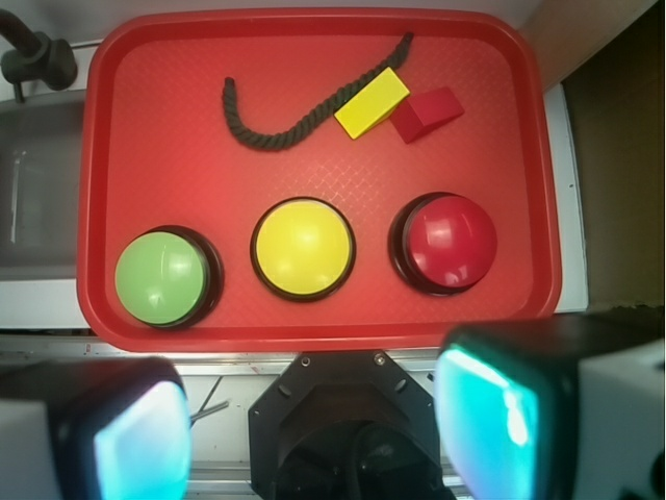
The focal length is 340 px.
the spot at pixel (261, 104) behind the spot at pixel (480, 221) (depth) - 41mm
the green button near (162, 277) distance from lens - 260mm
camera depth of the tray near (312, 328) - 292mm
